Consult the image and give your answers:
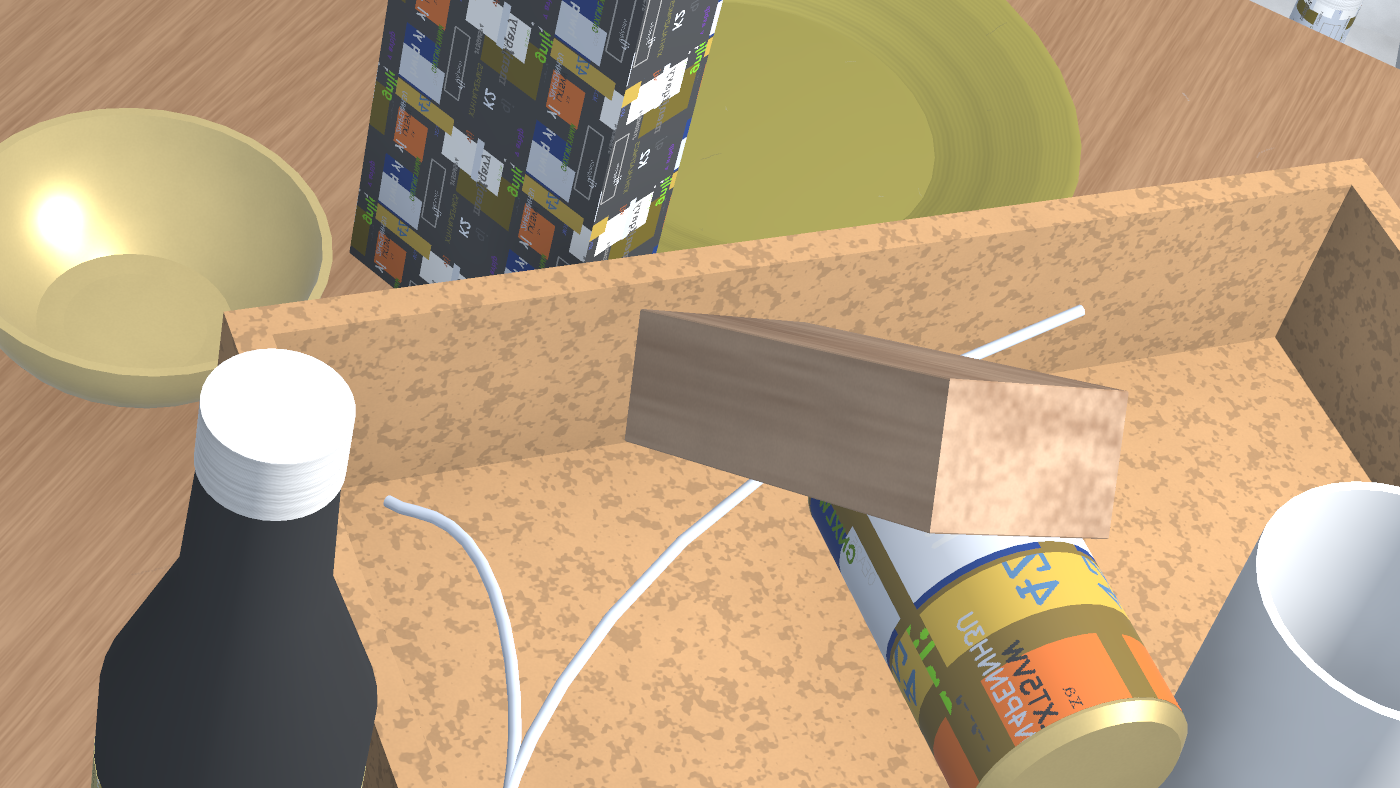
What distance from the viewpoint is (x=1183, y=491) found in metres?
0.902

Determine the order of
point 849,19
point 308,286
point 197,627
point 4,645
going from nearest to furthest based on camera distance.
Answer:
point 197,627
point 4,645
point 308,286
point 849,19

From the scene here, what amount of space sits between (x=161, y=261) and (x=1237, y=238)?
34.2 cm

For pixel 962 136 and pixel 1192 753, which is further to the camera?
pixel 962 136

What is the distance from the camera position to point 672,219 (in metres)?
0.939

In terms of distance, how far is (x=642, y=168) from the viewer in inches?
32.19

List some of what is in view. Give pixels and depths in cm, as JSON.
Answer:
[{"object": "bowl", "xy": [145, 249], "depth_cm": 87.9}]

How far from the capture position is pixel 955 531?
2.211 feet

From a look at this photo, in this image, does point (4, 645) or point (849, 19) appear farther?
point (849, 19)

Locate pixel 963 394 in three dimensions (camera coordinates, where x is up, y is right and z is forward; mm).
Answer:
(0, 63, 669)

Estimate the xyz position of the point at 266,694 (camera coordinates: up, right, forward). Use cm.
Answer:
(-6.2, -8.9, 58.1)

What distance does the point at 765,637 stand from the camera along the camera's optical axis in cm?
82.7

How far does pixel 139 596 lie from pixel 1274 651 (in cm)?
31.5

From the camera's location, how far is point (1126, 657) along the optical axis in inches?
30.00

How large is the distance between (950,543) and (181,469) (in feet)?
0.748

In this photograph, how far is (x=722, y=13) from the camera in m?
1.017

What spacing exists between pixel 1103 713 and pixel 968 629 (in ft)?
0.147

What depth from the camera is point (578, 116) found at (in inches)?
31.34
